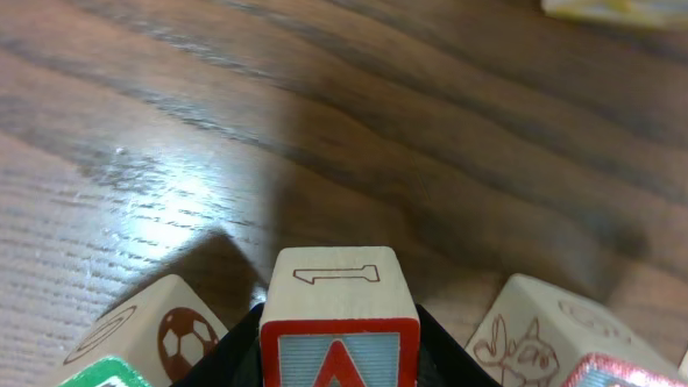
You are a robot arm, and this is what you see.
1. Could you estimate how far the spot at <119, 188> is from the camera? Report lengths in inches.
3.5
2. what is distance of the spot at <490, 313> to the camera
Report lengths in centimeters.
10.5
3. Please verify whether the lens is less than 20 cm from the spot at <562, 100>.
Yep
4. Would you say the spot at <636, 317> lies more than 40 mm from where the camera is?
Yep
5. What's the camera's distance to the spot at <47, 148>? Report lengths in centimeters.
8.5
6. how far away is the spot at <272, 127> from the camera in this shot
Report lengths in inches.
3.4
